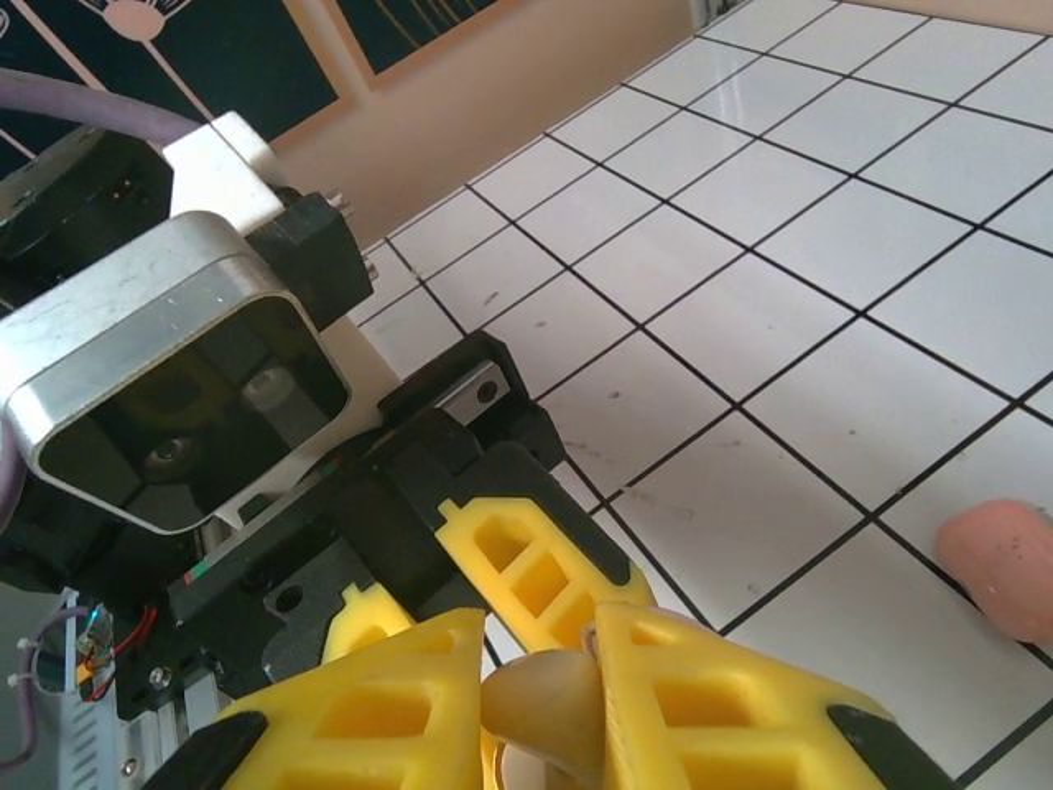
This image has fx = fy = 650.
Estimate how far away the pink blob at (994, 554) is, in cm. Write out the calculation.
True size ≈ 5.5 cm
Endpoints: (994, 501), (994, 624)
Size in the image = 624 - 501 = 123 px
Distance = focal length · true size / size in the image = 650 · 5.5 / 123 = 29.1 cm
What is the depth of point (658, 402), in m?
0.417
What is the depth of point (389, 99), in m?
0.662
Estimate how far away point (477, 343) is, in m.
0.164
